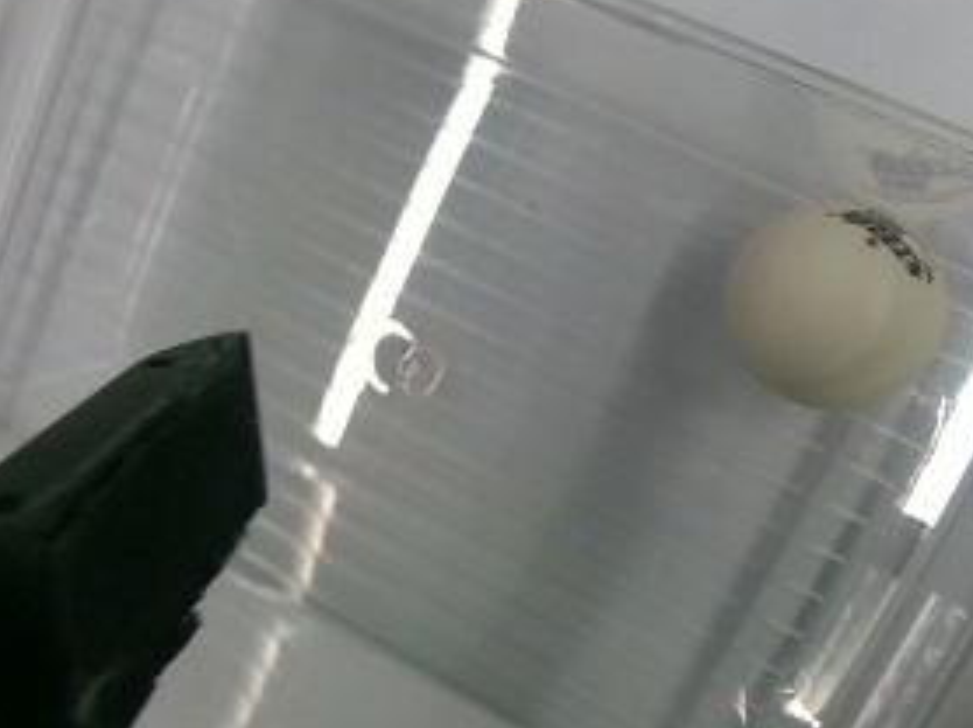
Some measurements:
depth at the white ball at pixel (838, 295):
13.3cm
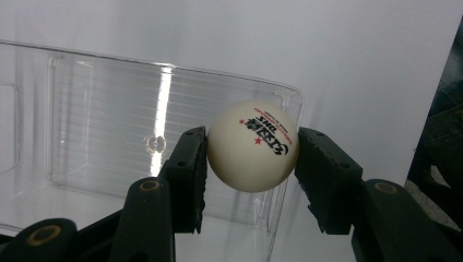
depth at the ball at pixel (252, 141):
8.2cm
